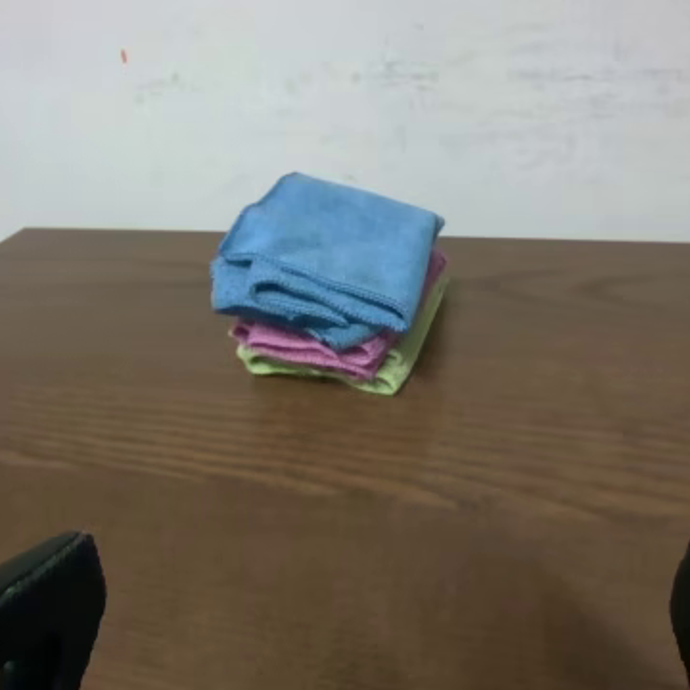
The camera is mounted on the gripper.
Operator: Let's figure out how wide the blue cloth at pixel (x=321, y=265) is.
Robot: ~12.8 cm
